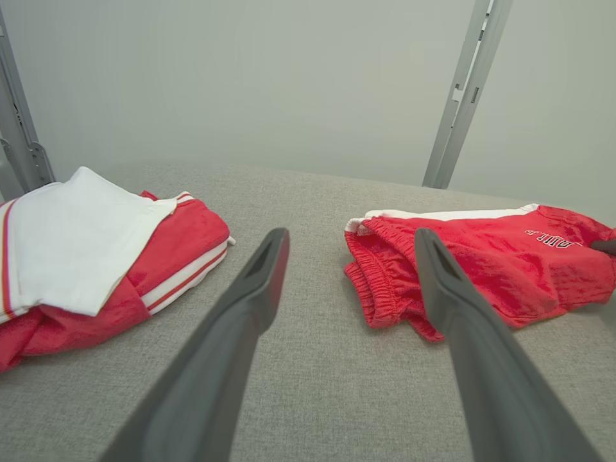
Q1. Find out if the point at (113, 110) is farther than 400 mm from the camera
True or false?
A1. true

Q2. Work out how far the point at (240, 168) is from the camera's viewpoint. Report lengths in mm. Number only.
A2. 491

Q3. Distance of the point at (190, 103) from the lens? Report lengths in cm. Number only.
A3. 74.0

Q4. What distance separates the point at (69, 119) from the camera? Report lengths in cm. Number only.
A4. 77.8

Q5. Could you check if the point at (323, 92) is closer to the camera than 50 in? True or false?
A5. true

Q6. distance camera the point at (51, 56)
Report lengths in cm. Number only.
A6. 70.0

